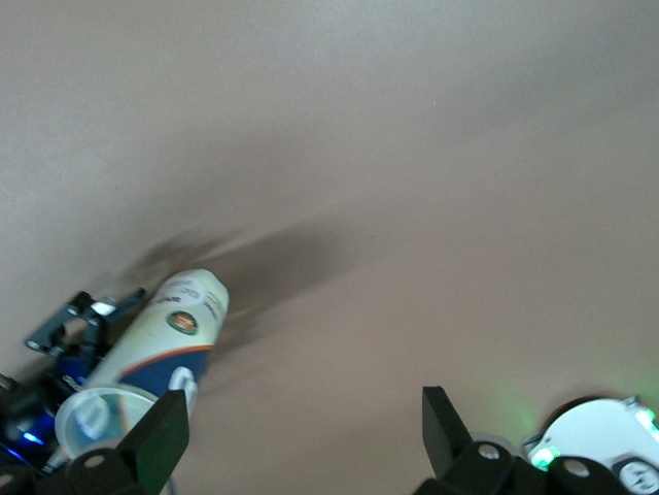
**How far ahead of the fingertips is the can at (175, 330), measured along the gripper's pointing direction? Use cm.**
17.0

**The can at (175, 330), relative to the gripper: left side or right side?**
left

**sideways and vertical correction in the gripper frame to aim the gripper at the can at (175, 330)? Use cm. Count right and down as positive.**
-11.9, 2.8

